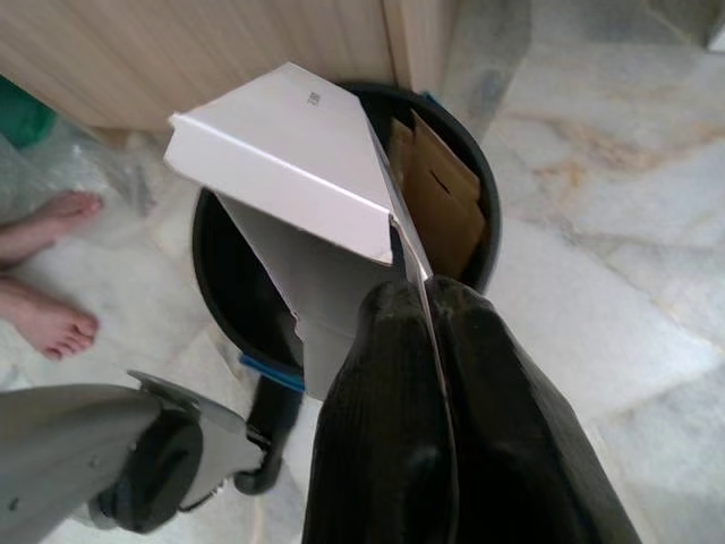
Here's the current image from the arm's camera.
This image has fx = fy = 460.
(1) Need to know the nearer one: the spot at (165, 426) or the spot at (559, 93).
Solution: the spot at (165, 426)
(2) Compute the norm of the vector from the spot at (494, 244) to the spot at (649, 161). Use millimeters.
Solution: about 417 mm
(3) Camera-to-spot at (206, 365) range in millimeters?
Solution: about 697 mm
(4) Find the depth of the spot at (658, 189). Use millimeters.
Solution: about 631 mm
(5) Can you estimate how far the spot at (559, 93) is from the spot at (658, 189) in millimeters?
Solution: about 200 mm
